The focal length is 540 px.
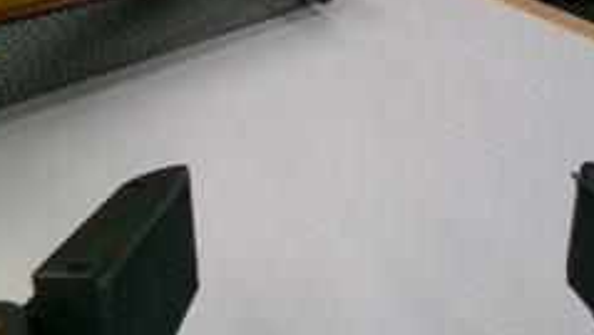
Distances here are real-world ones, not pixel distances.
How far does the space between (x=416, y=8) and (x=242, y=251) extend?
11.32 inches

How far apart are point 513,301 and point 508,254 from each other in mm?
27

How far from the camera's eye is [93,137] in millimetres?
309

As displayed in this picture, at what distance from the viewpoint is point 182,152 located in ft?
0.988

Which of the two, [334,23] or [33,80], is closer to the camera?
[33,80]

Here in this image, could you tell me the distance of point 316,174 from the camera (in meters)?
0.290

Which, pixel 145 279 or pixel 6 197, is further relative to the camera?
pixel 6 197

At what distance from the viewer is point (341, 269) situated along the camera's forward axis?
244 millimetres

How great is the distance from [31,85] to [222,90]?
0.108 m

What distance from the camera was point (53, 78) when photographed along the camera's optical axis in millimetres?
320

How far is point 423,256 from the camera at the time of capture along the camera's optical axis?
0.250m

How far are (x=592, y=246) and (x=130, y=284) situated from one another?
74 mm

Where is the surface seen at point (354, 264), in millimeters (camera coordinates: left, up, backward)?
(-27, -44, -247)

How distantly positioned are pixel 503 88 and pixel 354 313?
0.209m

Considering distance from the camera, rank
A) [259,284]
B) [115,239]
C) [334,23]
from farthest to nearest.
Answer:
[334,23], [259,284], [115,239]

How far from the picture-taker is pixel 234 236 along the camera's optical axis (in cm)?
25.7

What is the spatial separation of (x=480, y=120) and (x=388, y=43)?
103mm

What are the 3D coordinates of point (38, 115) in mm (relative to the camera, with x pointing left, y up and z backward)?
(149, 30, -321)

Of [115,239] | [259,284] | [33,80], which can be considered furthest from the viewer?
[33,80]

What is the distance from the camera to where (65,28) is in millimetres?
303

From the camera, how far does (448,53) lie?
389 millimetres

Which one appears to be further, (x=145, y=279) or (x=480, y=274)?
(x=480, y=274)

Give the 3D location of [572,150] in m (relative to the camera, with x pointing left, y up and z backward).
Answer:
(-0.164, 0.010, -0.309)
